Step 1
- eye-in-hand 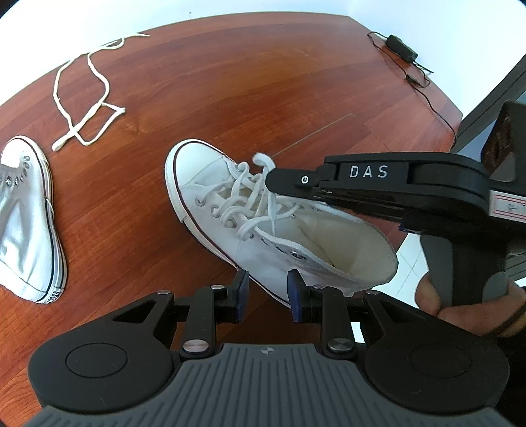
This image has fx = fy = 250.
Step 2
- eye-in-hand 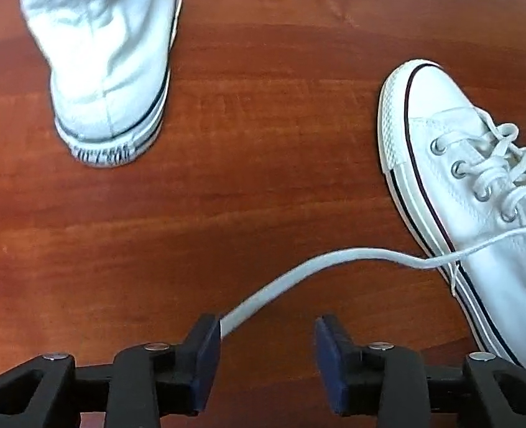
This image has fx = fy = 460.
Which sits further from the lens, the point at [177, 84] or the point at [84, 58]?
the point at [177, 84]
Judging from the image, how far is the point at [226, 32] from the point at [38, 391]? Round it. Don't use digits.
twelve inches
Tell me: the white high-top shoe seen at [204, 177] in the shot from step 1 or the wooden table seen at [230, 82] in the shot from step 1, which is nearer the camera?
the white high-top shoe
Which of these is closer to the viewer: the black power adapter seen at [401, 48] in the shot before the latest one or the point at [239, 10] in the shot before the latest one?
the point at [239, 10] in the shot before the latest one
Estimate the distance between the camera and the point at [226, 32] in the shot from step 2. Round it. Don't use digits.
thirteen inches
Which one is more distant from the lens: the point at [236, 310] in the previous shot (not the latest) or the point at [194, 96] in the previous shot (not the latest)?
the point at [194, 96] in the previous shot (not the latest)
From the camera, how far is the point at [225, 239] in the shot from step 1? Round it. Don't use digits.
nine inches
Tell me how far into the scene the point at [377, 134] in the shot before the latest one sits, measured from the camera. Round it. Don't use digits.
seventeen inches
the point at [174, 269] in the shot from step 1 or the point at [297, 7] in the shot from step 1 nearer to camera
the point at [174, 269] in the shot from step 1
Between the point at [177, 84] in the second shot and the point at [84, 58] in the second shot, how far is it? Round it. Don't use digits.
four inches
